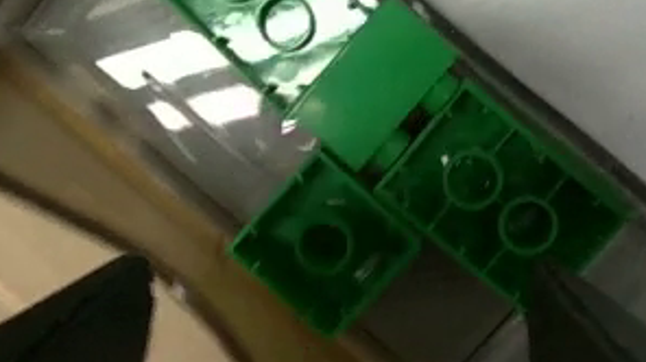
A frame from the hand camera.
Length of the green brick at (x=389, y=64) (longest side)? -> Tip to tip, the green brick at (x=389, y=64) measures about 3.3 cm.
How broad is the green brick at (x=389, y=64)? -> A gripper closing on the green brick at (x=389, y=64) needs an opening of about 1.9 cm.
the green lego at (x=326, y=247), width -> The estimated width of the green lego at (x=326, y=247) is 3.1 cm.
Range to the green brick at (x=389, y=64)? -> From the lens, the green brick at (x=389, y=64) is about 17.5 cm away.
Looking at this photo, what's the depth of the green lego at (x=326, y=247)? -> The photo places the green lego at (x=326, y=247) at a depth of 19.4 cm.
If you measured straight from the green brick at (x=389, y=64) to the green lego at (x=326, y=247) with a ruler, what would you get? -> The actual distance between the green brick at (x=389, y=64) and the green lego at (x=326, y=247) is close to 4.5 cm.
